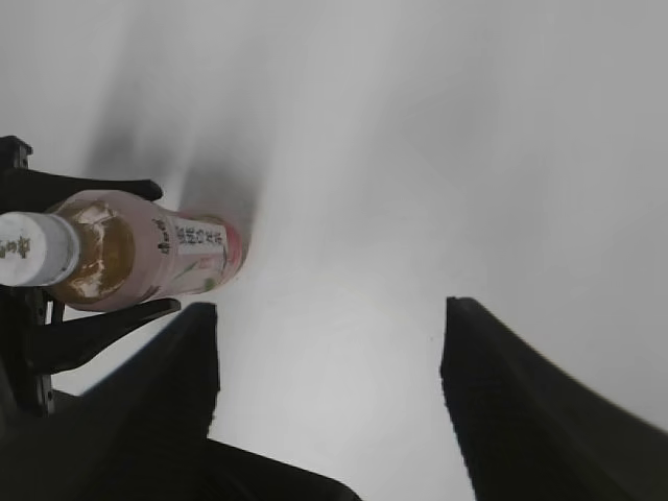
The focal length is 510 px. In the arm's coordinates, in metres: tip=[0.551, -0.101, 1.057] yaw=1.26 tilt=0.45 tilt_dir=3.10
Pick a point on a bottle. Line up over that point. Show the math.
Bottle: pixel (137, 257)
Where the gripper would land: (371, 265)
Offset right in the image: about -0.105 m
Offset up in the image: about 0.014 m
Image right, in the arm's axes = (cos(yaw), sin(yaw)) = (cos(1.26), sin(1.26)) = (0.306, 0.952)
Image up, in the arm's axes = (-sin(yaw), cos(yaw)) = (-0.952, 0.306)
Move = offset right * image right + offset up * image up = -0.105 * (0.306, 0.952) + 0.014 * (-0.952, 0.306) = (-0.045, -0.096) m
Goal = tip + move = (0.551, -0.101) + (-0.045, -0.096) = (0.506, -0.197) m
Length of the move = sqrt((-0.045)^2 + (-0.096)^2) = 0.106 m
Already lined up (within 0.02 m)? 0.106 >= 0.02, so no
